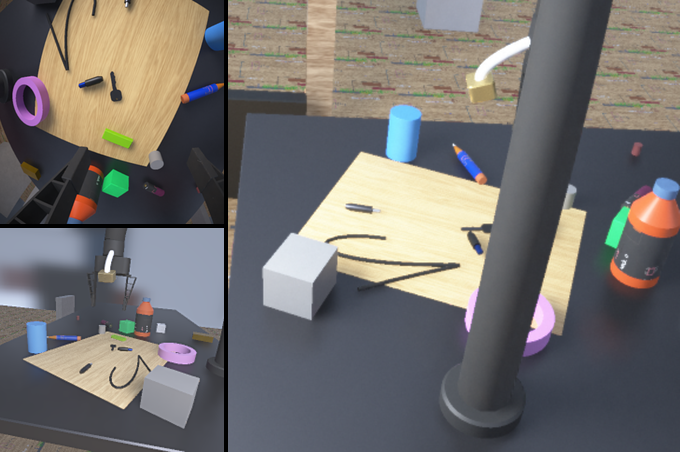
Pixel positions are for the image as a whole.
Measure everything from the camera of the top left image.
<question>Is the marker less than 10 inches from where the fingers end?</question>
<answer>yes</answer>
<question>is it lined up with the cylinder near (155,160) within 2 inches or not</question>
<answer>no</answer>
<question>In the hand cam, gripper up or down to aim squarely at the plug near (91,81)?</question>
<answer>up</answer>
<question>How far do I need to slide sideways to line up with the bottle (inches)? Round it. Don't use digits.</question>
<answer>three inches to the left</answer>
